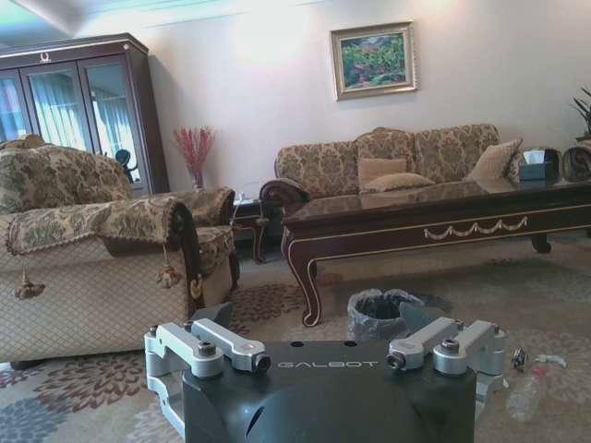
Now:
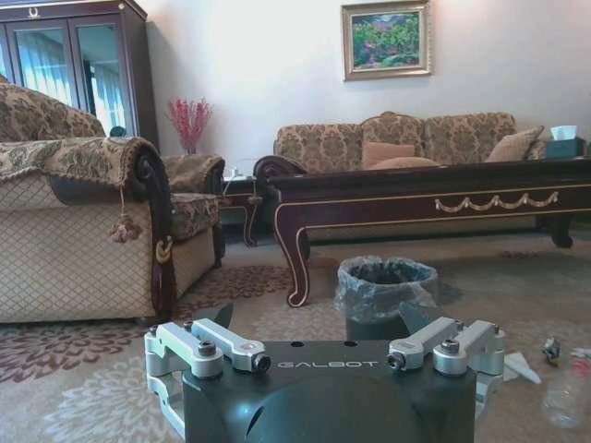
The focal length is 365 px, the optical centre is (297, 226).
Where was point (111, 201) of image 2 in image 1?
[151, 252]
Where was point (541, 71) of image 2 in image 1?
[520, 81]
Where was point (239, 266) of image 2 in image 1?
[254, 286]
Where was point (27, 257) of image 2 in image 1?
[82, 301]
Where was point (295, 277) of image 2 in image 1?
[308, 301]
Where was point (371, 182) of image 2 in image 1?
[369, 218]
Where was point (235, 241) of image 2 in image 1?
[244, 257]
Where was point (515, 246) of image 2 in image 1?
[501, 253]
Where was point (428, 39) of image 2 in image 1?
[413, 57]
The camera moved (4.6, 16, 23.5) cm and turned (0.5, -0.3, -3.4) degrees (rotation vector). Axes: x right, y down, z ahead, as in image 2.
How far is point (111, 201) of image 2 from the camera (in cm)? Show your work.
Same point in image 1: (151, 252)
Lens distortion: small
Without the rotation = (151, 252) rotated by (-0.5, 0.3, 3.4) degrees = (152, 247)
Shift in y = 247 - 201 = 46 px
Pixels from centre = 247 - 226 = 21 px
Depth = (focal length * move down - pixels from centre * move ahead) / shift = (365 * 16 - 21 * 23.5) / 46 = (5840 - 493.5) / 46 = 5346.5 / 46 = 116.2 cm
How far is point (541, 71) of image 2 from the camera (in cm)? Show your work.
Same point in image 1: (520, 81)
Lens distortion: small
Without the rotation = (520, 81) rotated by (-0.5, 0.3, 3.4) degrees = (530, 98)
Shift in y = 98 - 71 = 27 px
Pixels from centre = 98 - 226 = -128 px
Depth = (focal length * move down - pixels from centre * move ahead) / shift = (365 * 16 - (-128) * 23.5) / 27 = (5840 - (-3008)) / 27 = 8848 / 27 = 327.7 cm
